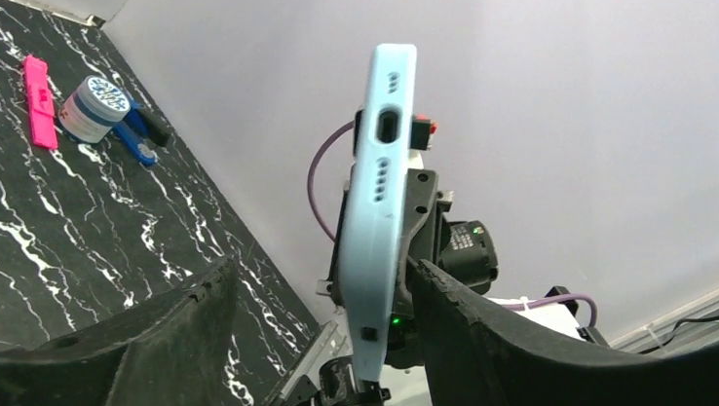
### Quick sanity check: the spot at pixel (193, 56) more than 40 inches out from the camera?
nope

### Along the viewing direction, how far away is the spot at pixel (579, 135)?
27.0 inches

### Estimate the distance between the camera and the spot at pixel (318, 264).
31.2 inches

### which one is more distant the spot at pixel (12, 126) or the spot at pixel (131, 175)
the spot at pixel (131, 175)

